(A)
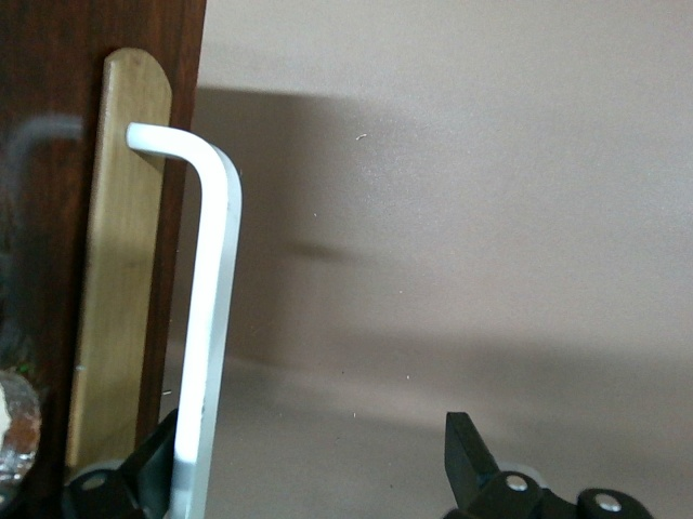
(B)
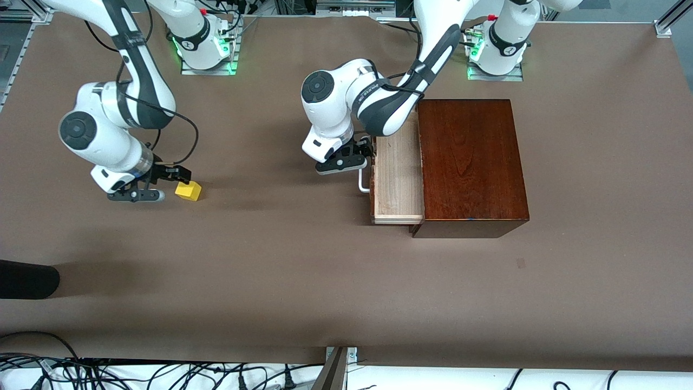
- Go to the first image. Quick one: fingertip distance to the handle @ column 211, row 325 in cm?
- 7.4 cm
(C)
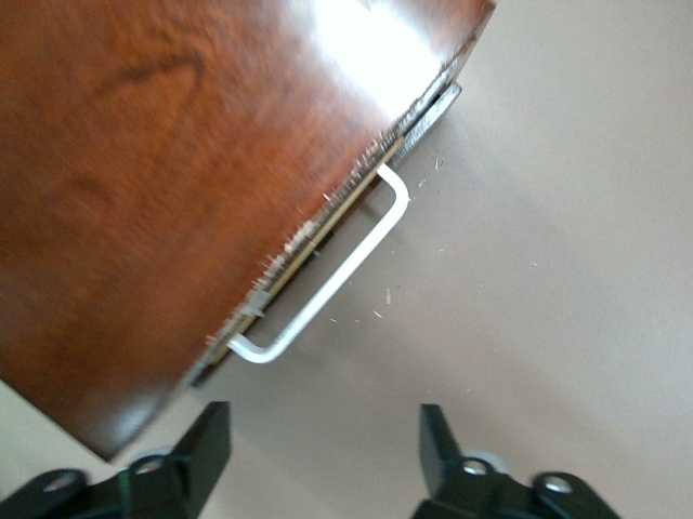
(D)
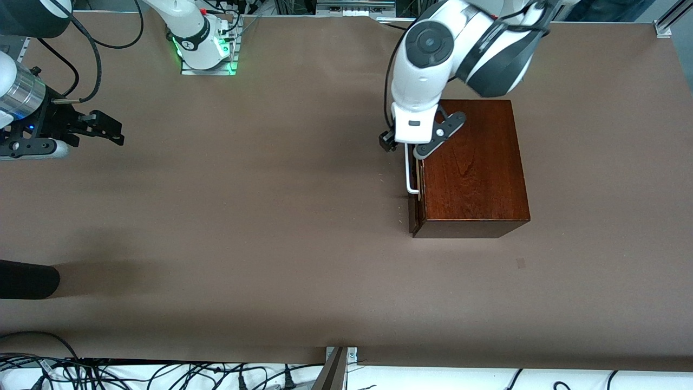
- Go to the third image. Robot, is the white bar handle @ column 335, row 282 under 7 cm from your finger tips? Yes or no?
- no
